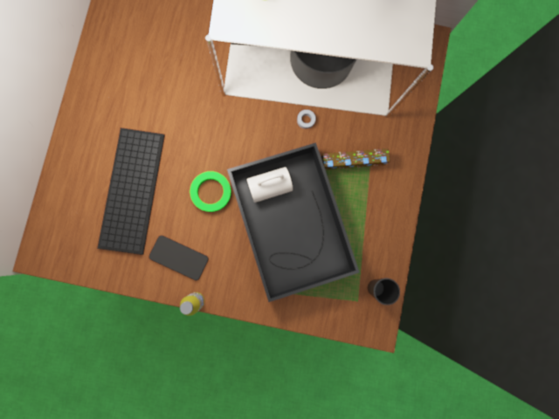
Quick check: how far is the point at x=440, y=120 from the mug at x=270, y=184? Answer in cm. Roughly is fine. -> 114cm or so.
Let me check the distance from the bottle at x=192, y=304 to the point at x=77, y=365. Answer in cm. Roughly is fine. -> Around 132cm, point to point.
Depth estimate for the box at x=355, y=159, please. Answer in cm. Roughly is fine. -> Maybe 114cm.
Do you think the bottle at x=192, y=304 or the point at x=281, y=81 is closer to the camera? -> The closer one is the bottle at x=192, y=304.
How far is the point at x=38, y=399 located from the box at x=355, y=159? Answer in cm. Roughly is fine. -> ~191cm
The mug at x=270, y=184 — depth? Answer in cm. Roughly is fine. -> That's 110cm.
